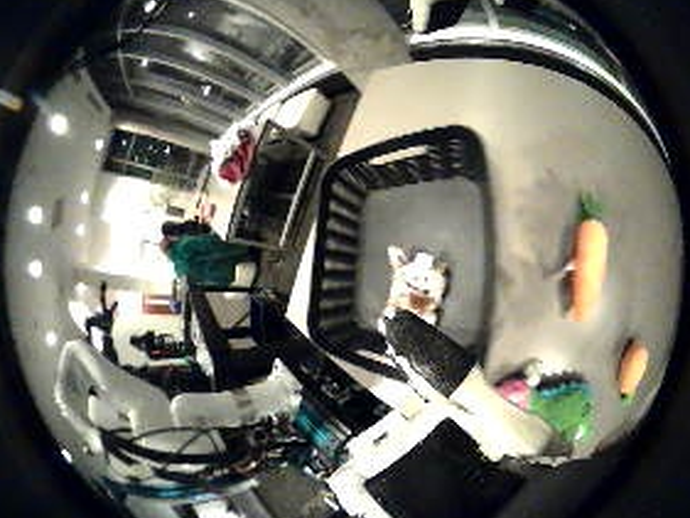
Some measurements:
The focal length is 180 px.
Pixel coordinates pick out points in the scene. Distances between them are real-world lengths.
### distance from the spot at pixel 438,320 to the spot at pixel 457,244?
about 14.5 centimetres

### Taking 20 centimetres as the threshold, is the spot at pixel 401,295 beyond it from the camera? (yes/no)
yes

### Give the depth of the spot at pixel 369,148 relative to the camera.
about 29.5 centimetres

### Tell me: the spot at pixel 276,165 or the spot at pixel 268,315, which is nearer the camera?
the spot at pixel 268,315

